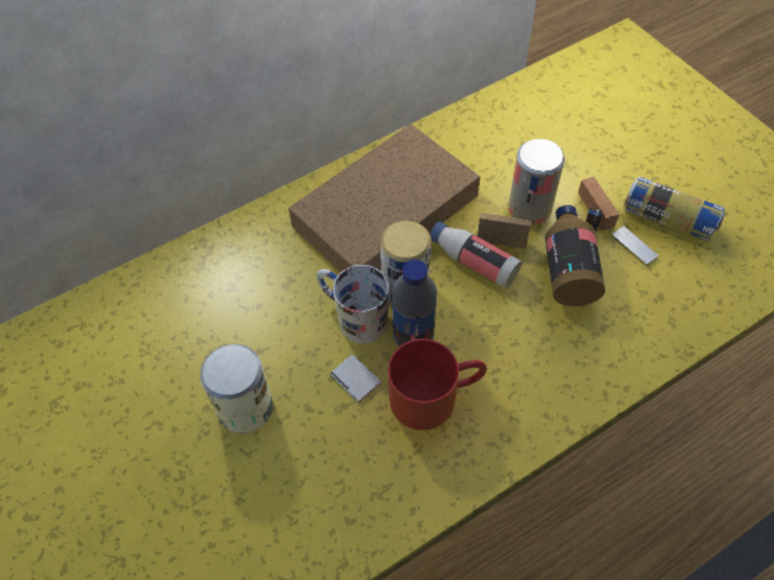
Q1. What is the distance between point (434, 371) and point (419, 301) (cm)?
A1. Roughly 12.1 centimetres

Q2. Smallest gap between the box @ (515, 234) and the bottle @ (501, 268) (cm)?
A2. Roughly 1.1 centimetres

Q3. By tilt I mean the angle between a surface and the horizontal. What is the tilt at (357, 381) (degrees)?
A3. Roughly 0 deg

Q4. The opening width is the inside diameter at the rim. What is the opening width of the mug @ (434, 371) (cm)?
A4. Roughly 8.2 centimetres

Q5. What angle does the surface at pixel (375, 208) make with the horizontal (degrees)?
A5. Roughly 0 deg

